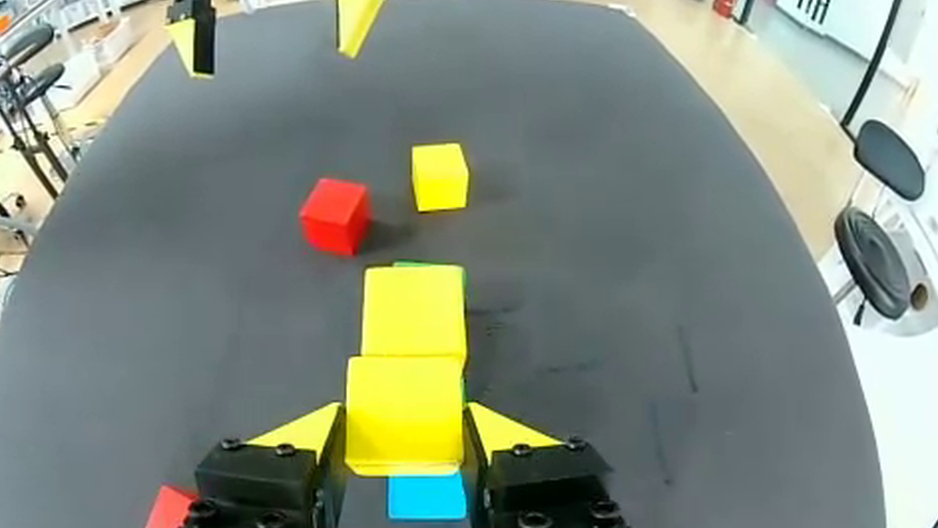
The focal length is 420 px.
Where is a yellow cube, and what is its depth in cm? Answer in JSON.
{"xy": [439, 170], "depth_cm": 24.7}
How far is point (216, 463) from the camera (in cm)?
6.7
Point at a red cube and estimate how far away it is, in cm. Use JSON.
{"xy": [337, 210], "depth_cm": 22.9}
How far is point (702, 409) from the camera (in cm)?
18.0
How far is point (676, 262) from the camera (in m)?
0.238
